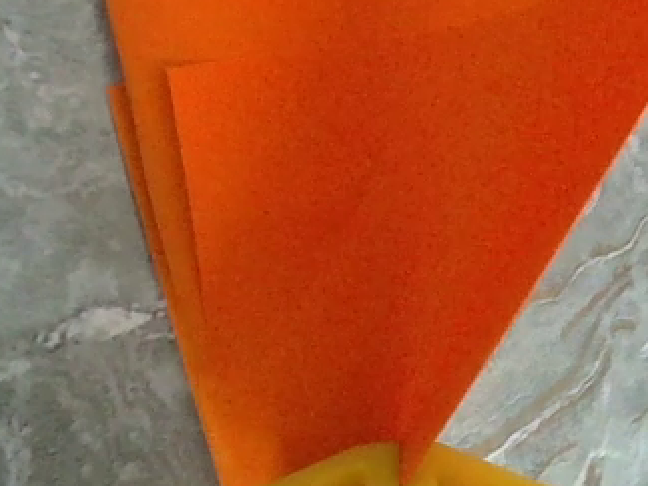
- Say the depth of point 271,97. Measure in centimetres. A rough figure will do. Return JSON.
- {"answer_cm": 9}
- What's the depth to point 205,195? Measure in centimetres. A rough figure will do. Return JSON.
- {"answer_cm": 9}
- Estimate how far from the lens point 221,402 is. Measure in centimetres. A rough figure will do. Return JSON.
- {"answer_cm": 9}
